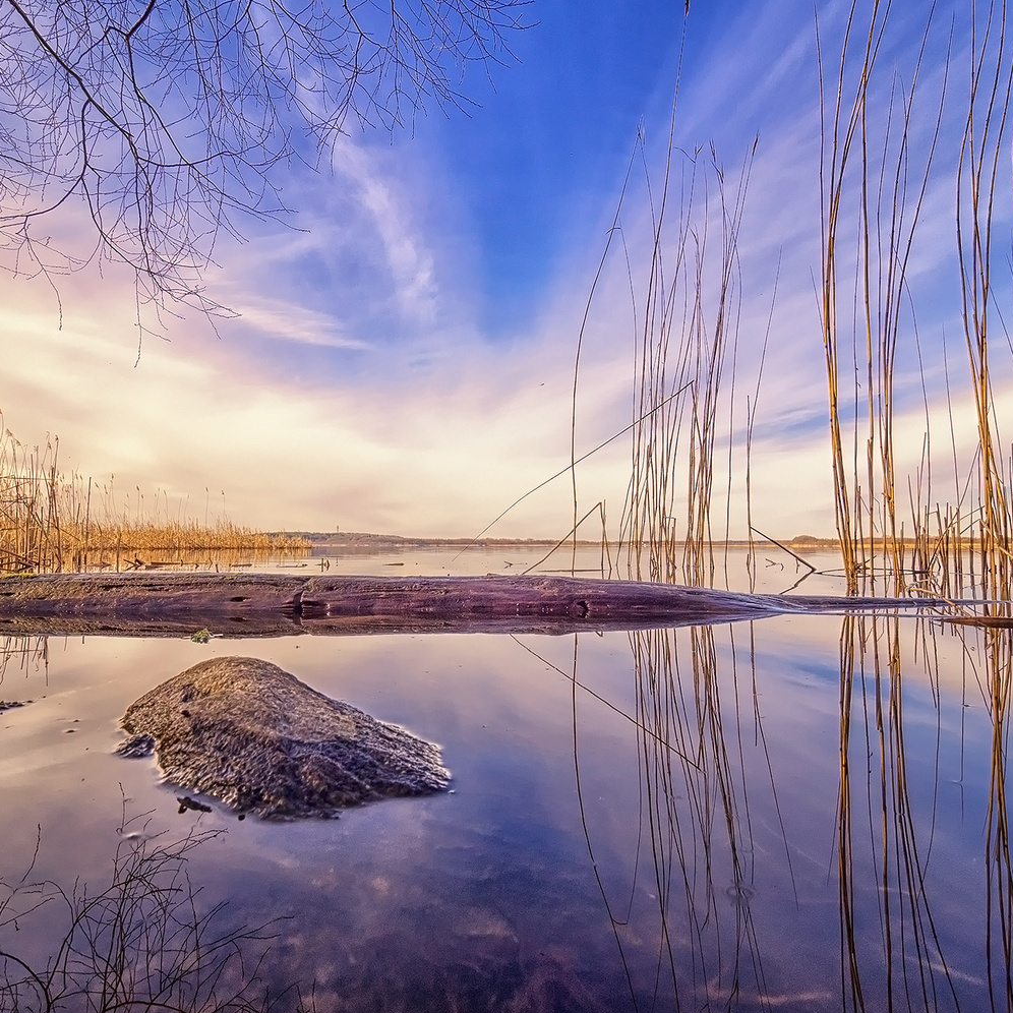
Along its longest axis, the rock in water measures 0.46m.
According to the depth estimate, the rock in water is 1.03m from the camera.
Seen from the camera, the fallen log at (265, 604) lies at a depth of 2.58m.
